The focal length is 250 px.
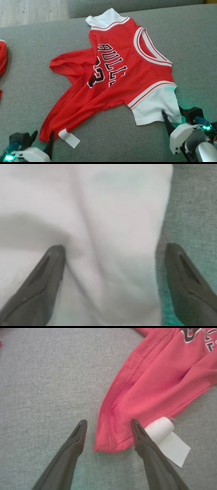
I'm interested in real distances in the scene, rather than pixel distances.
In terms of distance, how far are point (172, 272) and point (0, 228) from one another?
0.236ft

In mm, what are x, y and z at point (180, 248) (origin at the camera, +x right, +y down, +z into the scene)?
(28, 1, 98)

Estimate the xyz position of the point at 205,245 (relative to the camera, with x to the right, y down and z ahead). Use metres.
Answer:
(0.042, 0.000, 0.109)

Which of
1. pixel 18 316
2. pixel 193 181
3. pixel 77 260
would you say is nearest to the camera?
pixel 18 316

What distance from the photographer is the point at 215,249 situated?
4.25 inches

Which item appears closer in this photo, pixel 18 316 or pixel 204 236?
pixel 18 316

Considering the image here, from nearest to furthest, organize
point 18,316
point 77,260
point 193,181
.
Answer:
point 18,316, point 77,260, point 193,181

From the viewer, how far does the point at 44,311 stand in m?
0.083

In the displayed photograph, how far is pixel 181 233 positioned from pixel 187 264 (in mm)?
24

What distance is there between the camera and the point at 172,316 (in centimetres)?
10.0

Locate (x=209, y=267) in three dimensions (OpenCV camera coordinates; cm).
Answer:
(4.3, 1.0, 10.6)

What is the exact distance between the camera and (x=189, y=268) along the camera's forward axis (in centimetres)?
8.9

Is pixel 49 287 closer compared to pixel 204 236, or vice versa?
pixel 49 287

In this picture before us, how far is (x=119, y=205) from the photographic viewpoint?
0.087 metres

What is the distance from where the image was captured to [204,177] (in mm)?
120

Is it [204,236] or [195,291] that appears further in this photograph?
[204,236]

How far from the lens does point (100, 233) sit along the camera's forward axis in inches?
3.28

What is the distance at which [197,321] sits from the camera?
0.075 metres

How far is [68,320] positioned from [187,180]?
0.084 meters

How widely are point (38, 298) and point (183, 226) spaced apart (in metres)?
0.069

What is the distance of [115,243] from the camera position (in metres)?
0.082

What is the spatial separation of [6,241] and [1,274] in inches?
0.55
